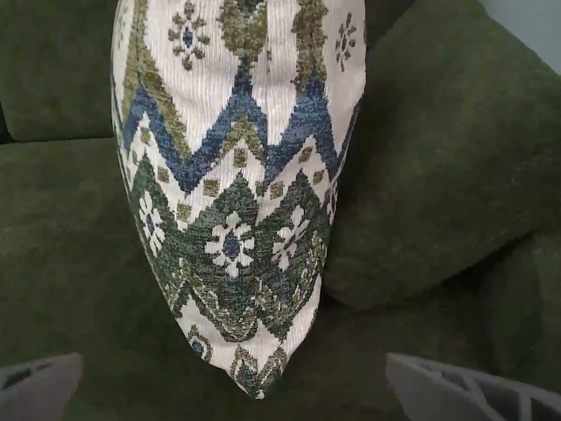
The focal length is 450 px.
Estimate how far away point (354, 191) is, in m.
0.44
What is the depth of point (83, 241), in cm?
66.9
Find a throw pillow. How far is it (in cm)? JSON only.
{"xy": [478, 146], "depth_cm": 34.4}
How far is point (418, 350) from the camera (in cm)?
44.1
